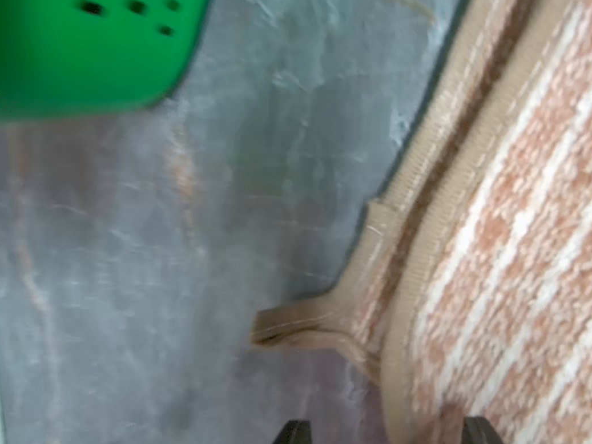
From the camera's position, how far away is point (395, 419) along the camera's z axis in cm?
11.6

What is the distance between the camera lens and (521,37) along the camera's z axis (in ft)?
0.278

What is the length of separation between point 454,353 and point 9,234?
0.710 ft

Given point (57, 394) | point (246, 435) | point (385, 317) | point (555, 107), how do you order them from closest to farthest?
point (555, 107) → point (385, 317) → point (246, 435) → point (57, 394)

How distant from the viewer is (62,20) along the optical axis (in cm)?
10.3

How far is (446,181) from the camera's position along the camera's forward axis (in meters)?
0.099

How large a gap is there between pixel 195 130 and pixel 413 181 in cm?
8.3

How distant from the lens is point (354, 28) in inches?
4.34

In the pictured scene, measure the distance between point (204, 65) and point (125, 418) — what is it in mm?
146

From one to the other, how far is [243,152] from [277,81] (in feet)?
0.083

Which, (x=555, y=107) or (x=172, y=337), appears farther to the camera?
(x=172, y=337)

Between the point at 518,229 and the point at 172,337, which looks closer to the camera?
the point at 518,229

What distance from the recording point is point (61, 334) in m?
0.209

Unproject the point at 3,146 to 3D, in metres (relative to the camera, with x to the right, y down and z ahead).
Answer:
(-0.130, -0.033, 0.216)

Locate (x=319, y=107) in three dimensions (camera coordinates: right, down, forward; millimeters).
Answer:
(8, -33, 120)

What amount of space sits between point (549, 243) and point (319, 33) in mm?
87

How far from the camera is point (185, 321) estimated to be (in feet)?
0.536

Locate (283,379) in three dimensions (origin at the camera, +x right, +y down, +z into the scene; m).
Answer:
(-0.003, 0.052, 0.140)

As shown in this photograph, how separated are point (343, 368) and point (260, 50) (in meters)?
0.100

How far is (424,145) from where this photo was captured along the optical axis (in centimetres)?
10.2

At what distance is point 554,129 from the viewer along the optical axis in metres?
0.083

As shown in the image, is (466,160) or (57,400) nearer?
(466,160)

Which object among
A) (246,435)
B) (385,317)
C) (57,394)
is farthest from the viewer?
(57,394)
